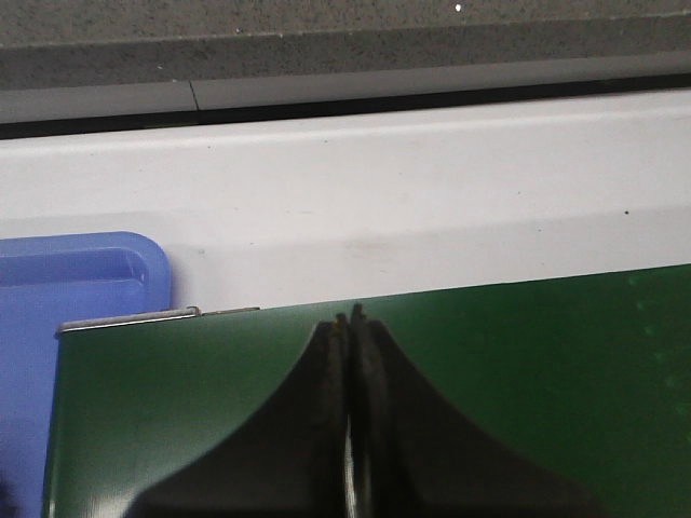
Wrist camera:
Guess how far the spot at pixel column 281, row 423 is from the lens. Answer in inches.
3.0in

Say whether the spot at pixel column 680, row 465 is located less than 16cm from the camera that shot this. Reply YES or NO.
NO

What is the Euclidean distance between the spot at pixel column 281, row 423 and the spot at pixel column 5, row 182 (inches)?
16.8in

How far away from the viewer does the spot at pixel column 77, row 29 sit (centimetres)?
35.9cm

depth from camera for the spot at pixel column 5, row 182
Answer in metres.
0.412m

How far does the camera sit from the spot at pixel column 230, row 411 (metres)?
0.280m

